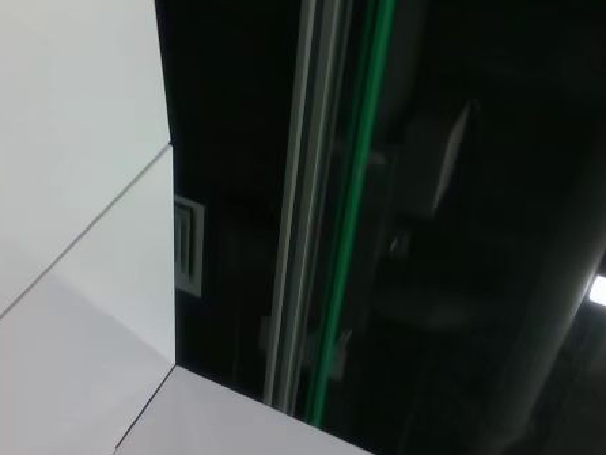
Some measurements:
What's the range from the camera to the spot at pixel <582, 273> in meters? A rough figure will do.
2.4 m
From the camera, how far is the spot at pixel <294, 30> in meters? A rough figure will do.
2.1 m
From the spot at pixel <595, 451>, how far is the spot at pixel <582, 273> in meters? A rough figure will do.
0.8 m
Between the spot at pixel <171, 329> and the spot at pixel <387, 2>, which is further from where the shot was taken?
the spot at pixel <387, 2>
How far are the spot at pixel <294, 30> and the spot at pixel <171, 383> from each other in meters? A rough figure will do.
1.2 m
